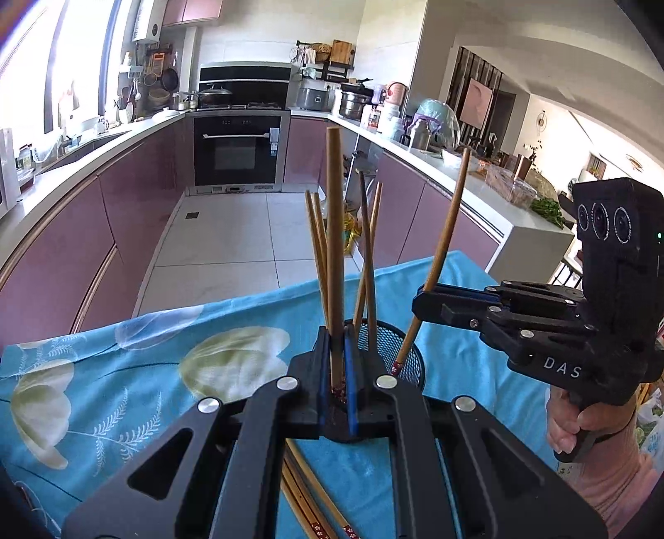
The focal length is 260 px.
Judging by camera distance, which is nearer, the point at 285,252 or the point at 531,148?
the point at 285,252

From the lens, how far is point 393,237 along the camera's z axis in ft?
3.932

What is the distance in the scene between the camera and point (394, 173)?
1.132 metres

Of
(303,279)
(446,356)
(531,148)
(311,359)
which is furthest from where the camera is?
(531,148)

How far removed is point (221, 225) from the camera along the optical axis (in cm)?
175.9

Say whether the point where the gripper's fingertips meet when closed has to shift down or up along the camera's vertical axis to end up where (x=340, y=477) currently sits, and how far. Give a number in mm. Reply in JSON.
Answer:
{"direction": "down", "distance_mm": 162}

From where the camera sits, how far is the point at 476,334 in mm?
347

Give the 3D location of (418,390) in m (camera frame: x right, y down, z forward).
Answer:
(0.027, 0.040, 0.073)

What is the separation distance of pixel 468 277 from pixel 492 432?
18.57 inches

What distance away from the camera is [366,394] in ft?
0.253

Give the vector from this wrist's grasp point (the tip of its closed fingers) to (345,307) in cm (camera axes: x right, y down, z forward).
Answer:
(1.6, 1.9, 21.9)

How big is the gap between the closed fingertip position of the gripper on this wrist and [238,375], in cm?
17.7

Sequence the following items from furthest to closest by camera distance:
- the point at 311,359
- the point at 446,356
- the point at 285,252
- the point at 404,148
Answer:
the point at 285,252 > the point at 404,148 > the point at 446,356 > the point at 311,359

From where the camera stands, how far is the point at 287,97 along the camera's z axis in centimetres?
212.4

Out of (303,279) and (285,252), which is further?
(285,252)

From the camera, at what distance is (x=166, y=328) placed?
25.4cm

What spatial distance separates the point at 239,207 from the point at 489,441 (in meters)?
2.195

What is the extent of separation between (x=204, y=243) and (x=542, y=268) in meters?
1.888

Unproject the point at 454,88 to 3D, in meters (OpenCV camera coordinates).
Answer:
(1.617, -2.422, 2.537)

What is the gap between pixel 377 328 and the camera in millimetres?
216

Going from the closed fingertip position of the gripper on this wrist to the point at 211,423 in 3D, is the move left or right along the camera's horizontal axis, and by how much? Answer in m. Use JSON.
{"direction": "left", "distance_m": 0.036}

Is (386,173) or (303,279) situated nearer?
(386,173)

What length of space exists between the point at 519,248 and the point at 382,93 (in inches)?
58.76

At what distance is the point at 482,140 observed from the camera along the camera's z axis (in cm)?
301.3

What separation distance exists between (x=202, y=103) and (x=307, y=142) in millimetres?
1071

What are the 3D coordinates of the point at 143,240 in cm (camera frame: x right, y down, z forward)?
(-104.4, -15.2, 110.5)

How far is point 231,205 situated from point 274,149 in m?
0.623
